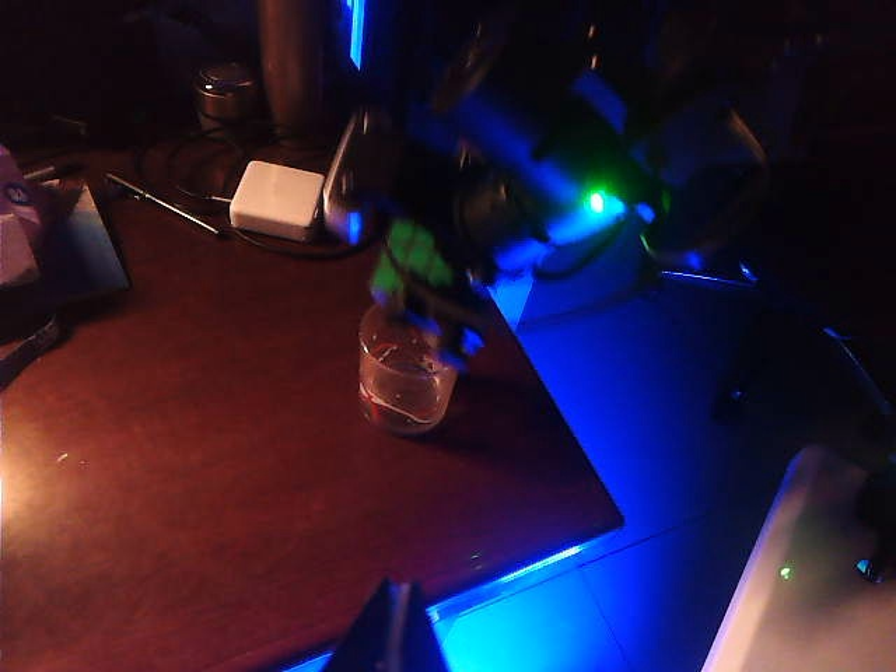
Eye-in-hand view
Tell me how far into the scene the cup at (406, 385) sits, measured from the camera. ~46.0cm
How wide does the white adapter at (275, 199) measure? ~7.5cm
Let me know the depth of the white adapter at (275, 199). ~62.2cm
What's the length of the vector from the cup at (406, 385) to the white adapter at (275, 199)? ~27.4cm
